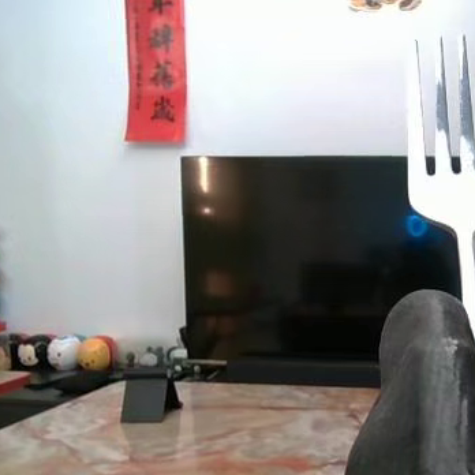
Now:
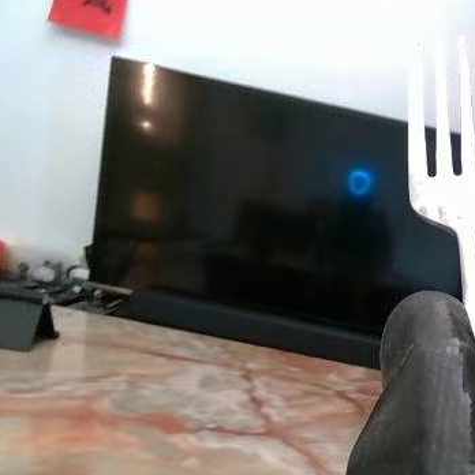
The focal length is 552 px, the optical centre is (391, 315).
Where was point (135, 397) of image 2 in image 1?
[261, 446]
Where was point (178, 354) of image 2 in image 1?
[285, 405]
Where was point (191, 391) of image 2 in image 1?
[307, 434]
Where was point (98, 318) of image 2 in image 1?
[209, 386]
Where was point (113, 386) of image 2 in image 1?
[240, 440]
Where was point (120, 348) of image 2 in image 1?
[236, 408]
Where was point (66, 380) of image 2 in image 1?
[199, 440]
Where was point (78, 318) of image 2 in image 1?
[194, 388]
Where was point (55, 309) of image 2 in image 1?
[175, 382]
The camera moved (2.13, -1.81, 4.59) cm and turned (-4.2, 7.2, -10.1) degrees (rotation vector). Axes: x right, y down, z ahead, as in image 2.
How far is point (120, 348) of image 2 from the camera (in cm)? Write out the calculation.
In image 1: (236, 408)
Lens distortion: small
With the camera's turn undone = (236, 408) rotated by (4.2, -7.2, 10.1) degrees = (149, 334)
Parallax in x = 149 - 120 = 29 px
Pixels from centre = 149 - 391 = -242 px
Depth = (focal length × move right - pixels from centre × move ahead) / parallax = (552 × 2.13 - (-242) × 4.59) / 29 = (1175.76 - (-1110.78)) / 29 = 2286.54 / 29 = 78.8 cm
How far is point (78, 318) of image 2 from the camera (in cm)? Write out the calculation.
In image 1: (194, 388)
Lens distortion: small
With the camera's turn undone = (194, 388) rotated by (4.2, -7.2, 10.1) degrees = (106, 307)
Parallax in x = 106 - 78 = 28 px
Pixels from centre = 106 - 391 = -285 px
Depth = (focal length × move right - pixels from centre × move ahead) / parallax = (552 × 2.13 - (-285) × 4.59) / 28 = (1175.76 - (-1308.15)) / 28 = 2483.91 / 28 = 88.7 cm
